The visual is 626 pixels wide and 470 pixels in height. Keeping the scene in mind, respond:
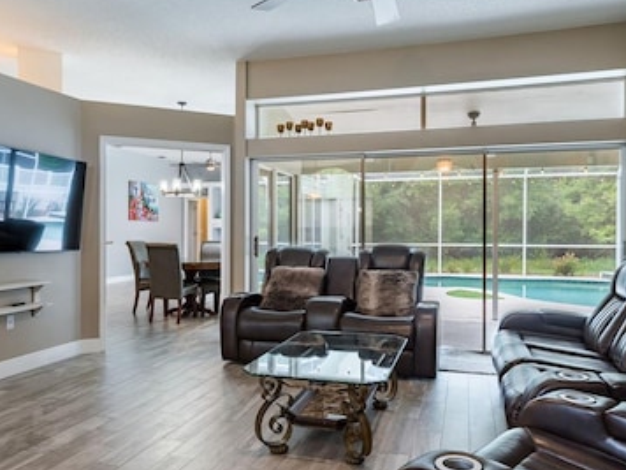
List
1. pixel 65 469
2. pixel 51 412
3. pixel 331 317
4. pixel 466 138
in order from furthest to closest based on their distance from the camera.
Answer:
pixel 466 138 → pixel 331 317 → pixel 51 412 → pixel 65 469

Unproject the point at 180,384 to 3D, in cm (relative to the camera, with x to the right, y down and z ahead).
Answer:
(-107, 120, 422)

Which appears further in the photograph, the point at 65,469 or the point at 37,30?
the point at 37,30

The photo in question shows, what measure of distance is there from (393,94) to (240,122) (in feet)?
5.50

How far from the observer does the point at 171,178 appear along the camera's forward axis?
12.7 m

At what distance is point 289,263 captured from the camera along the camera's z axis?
5.39m

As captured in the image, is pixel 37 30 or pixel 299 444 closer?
pixel 299 444

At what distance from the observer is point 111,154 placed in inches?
418

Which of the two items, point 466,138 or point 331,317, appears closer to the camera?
point 331,317

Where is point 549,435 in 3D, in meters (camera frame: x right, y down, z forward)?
(0.84, 0.72, 1.97)

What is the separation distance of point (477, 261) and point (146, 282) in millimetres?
4561

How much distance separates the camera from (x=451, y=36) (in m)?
5.18

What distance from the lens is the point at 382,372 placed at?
123 inches

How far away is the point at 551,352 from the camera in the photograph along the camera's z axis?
3255mm

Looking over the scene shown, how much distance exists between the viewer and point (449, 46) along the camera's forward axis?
535 cm

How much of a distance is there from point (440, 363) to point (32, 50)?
5121 millimetres

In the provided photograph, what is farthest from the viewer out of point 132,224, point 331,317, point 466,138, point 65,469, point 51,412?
point 132,224

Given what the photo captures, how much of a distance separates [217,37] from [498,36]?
8.81 ft

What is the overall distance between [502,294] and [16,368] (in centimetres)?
483

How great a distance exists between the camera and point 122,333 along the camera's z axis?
20.5ft

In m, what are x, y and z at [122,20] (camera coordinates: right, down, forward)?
(-1.71, -1.91, 4.66)

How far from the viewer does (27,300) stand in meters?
4.56

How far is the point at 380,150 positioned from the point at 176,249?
2.93m
